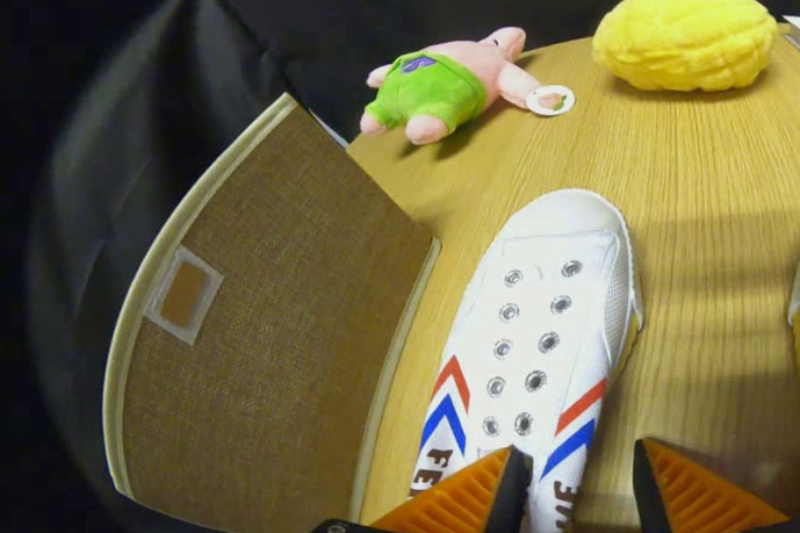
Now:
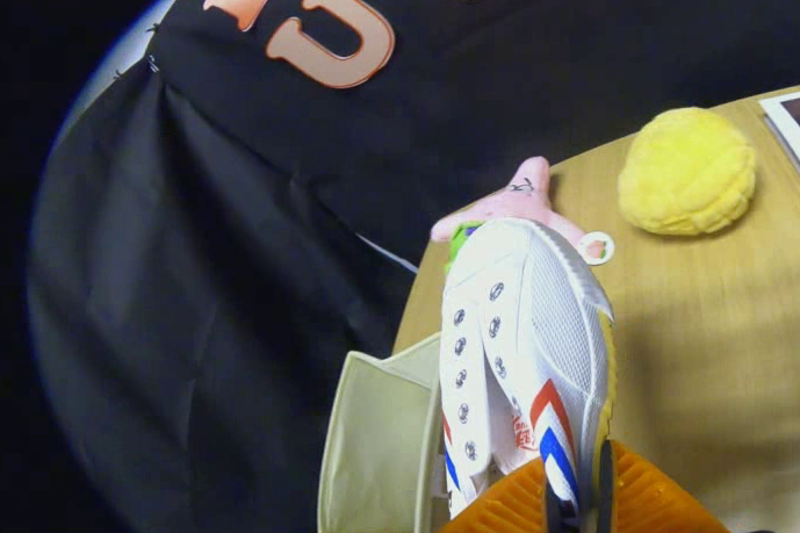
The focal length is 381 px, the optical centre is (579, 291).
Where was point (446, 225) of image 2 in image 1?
[384, 69]
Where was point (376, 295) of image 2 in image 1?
hidden
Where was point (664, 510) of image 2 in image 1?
on the gripper
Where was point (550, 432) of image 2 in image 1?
moved
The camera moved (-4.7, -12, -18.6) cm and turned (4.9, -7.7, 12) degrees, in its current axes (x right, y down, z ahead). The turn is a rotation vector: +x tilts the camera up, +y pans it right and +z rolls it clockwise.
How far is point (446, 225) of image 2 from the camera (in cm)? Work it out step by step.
In image 1: (384, 69)
Lens distortion: too large to triangulate
Depth by eye ≈ 62.8 cm
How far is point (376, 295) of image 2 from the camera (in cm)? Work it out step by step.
In image 1: hidden, so can't triangulate
Depth by eye ≈ 108.0 cm
